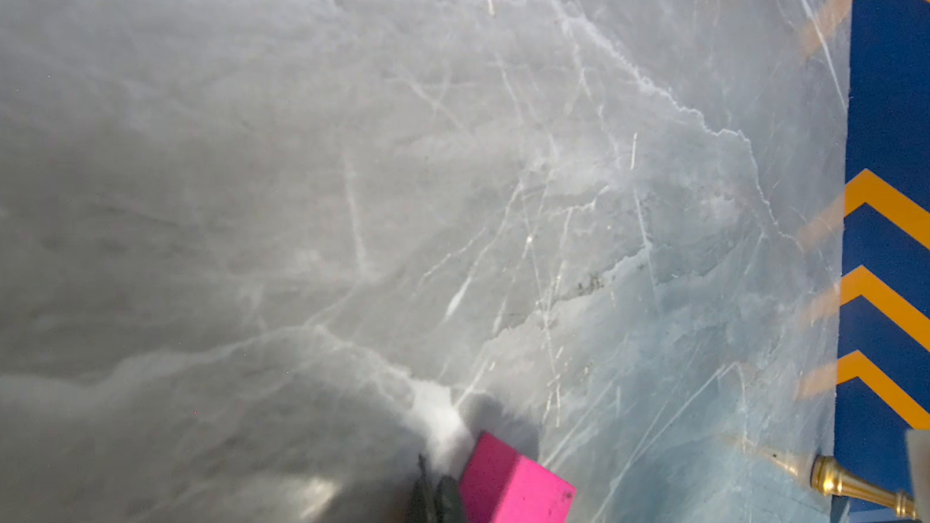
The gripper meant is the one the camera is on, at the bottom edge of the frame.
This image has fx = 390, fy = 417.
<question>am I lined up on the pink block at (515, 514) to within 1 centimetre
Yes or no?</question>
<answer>no</answer>
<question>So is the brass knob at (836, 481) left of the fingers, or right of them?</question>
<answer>right</answer>
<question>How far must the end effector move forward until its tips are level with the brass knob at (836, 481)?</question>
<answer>approx. 15.0 centimetres</answer>
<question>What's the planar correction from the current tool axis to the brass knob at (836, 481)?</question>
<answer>right: 32.2 centimetres, down: 19.3 centimetres</answer>
